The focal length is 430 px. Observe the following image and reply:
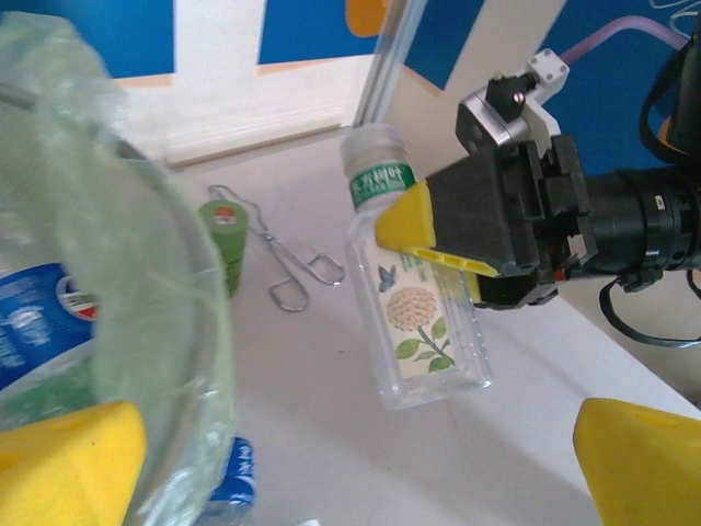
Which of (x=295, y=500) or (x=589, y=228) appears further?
(x=295, y=500)

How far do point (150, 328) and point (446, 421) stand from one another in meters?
0.389

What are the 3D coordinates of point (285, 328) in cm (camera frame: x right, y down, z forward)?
(-7.4, 7.4, 48.3)

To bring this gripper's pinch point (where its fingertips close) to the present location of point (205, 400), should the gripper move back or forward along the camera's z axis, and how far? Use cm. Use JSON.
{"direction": "forward", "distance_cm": 3.2}

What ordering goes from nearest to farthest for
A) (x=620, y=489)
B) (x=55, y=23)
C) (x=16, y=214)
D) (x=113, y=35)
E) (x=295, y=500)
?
1. (x=620, y=489)
2. (x=55, y=23)
3. (x=16, y=214)
4. (x=295, y=500)
5. (x=113, y=35)

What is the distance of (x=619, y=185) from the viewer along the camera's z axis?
21.5 centimetres

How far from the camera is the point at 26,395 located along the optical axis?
0.185m

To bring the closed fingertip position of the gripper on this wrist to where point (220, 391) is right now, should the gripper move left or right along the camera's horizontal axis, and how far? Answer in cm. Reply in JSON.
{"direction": "left", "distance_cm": 4.1}

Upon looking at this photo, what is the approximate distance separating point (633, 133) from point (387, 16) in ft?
1.411

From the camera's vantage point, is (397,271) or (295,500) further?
(295,500)

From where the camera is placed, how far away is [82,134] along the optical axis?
0.550 ft

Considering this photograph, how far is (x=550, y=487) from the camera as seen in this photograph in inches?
17.40

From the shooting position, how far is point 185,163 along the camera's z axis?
25.18 inches

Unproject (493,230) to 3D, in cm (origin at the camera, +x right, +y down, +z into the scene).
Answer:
(6.3, -1.4, 19.2)

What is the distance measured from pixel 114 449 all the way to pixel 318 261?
482mm

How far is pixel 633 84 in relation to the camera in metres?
0.559

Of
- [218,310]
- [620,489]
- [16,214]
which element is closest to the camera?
[620,489]

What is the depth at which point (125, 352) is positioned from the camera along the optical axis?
0.144 meters

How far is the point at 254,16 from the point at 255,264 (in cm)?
32.6

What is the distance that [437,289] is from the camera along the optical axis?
215mm

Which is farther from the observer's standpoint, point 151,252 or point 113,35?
point 113,35

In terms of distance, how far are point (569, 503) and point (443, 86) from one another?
2.090ft

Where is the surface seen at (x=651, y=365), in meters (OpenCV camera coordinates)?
(0.470, 0.161, 0.668)

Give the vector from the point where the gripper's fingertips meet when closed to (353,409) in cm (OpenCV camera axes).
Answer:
(0.1, 11.5, 34.6)

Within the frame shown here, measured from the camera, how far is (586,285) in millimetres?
692

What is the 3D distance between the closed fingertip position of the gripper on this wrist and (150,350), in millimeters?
80

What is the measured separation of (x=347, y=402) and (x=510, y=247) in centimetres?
30.4
